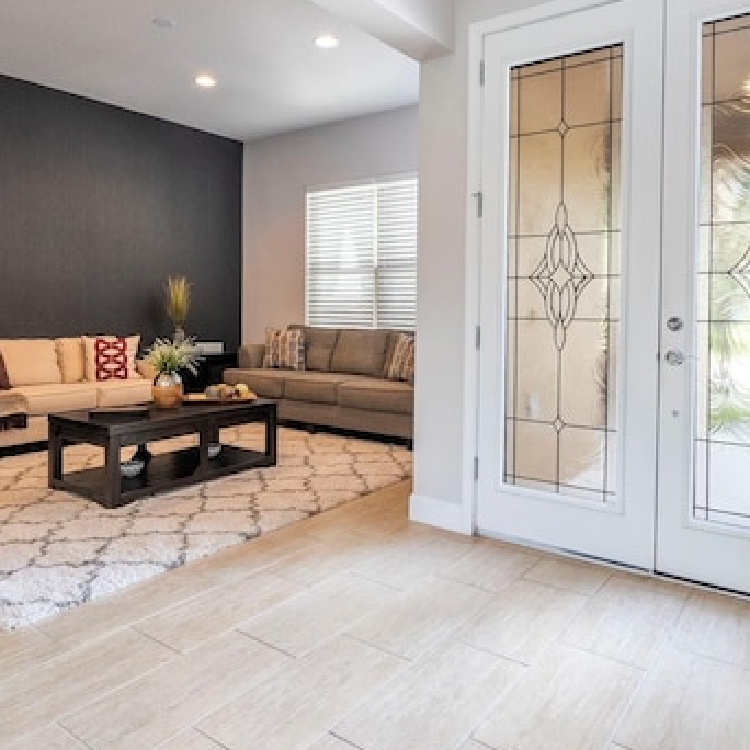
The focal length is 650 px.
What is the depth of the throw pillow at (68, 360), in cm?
559.0
